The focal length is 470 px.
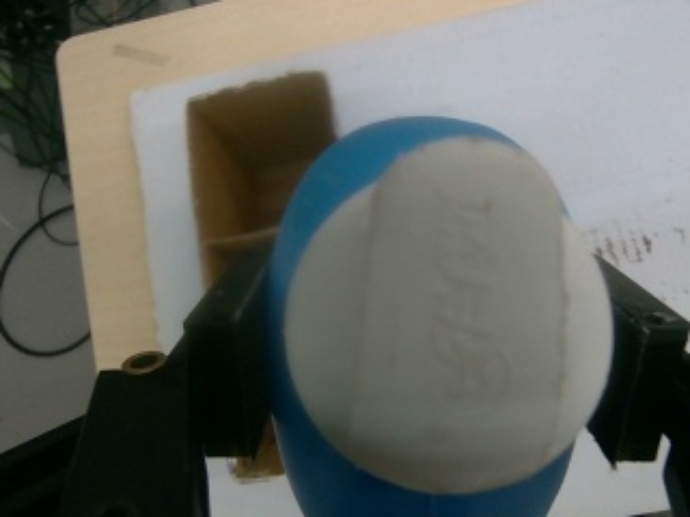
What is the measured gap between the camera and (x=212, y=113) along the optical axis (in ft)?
1.11

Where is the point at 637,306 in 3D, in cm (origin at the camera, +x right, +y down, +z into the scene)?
(5.0, 0.8, 7.7)

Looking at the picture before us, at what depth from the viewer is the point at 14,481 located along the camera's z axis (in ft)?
0.21

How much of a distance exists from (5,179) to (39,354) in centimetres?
48.6

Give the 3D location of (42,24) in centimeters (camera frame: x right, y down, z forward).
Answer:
(-71.8, -55.6, 112.9)

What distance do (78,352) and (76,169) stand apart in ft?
2.88

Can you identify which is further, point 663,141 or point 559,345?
point 663,141

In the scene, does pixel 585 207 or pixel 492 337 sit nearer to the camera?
pixel 492 337

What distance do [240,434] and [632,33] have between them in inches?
21.16

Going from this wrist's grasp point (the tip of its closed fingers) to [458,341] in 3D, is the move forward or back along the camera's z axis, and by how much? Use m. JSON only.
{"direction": "back", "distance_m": 0.050}

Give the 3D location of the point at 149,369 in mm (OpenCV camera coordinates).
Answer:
(-29, 17, 71)

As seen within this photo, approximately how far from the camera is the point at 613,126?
1.438 ft

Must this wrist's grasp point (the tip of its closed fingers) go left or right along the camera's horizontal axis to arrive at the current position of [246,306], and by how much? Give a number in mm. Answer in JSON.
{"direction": "left", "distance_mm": 32}

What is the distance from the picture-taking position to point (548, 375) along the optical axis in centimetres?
6.2

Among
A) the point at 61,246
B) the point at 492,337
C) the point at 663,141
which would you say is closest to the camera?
the point at 492,337

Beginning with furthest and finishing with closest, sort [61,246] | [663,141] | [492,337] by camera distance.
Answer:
[61,246]
[663,141]
[492,337]

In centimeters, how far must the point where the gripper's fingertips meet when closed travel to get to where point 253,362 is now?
4.6

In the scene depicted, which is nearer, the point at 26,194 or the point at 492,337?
the point at 492,337

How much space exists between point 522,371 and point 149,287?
0.49 m

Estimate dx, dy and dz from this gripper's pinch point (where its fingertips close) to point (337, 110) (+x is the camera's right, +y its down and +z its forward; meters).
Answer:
(-0.023, -0.156, 0.360)

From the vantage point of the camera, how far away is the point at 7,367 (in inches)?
49.43

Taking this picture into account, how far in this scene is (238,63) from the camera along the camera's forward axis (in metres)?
0.51

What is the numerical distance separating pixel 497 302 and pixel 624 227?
0.44 m

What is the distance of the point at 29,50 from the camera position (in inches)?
45.01

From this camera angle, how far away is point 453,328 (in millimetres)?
62

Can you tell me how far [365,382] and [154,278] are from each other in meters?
0.47

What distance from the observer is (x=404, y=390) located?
63mm
